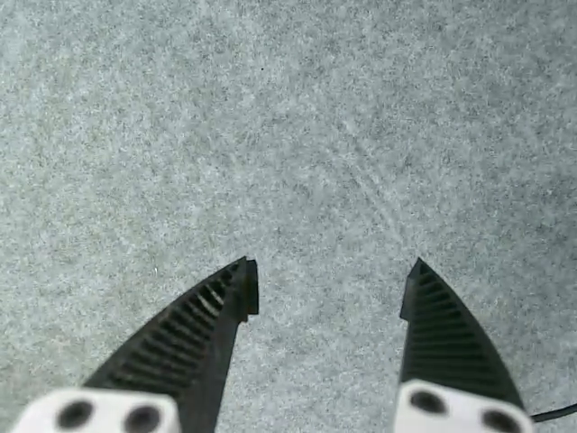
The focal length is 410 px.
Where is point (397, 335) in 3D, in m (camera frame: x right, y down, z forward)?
(0.074, 0.080, 0.268)

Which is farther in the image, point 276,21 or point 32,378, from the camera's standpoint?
point 32,378

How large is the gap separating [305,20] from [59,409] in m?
0.219

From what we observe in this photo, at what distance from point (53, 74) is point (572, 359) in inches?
14.73

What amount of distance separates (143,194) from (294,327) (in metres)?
0.137

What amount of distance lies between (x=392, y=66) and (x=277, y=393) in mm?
236

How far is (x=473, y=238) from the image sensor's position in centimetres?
24.1

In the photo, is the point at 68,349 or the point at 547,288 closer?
the point at 547,288

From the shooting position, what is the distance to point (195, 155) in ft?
0.849

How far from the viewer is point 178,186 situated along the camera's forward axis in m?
0.266

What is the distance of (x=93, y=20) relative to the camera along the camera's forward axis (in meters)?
0.257

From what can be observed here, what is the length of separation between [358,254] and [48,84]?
0.770 ft

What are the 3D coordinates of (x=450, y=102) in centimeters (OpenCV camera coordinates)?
(9.1, -6.0, 22.5)

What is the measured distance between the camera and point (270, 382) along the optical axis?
0.986 ft

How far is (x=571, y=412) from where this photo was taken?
25.4cm

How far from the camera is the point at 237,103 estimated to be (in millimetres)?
247

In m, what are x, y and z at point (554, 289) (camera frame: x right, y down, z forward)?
(0.157, 0.045, 0.238)

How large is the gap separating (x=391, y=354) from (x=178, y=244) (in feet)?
0.524

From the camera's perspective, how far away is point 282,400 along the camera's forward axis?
302mm

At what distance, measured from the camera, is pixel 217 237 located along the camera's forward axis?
0.273 meters

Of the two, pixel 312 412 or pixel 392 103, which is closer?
pixel 392 103
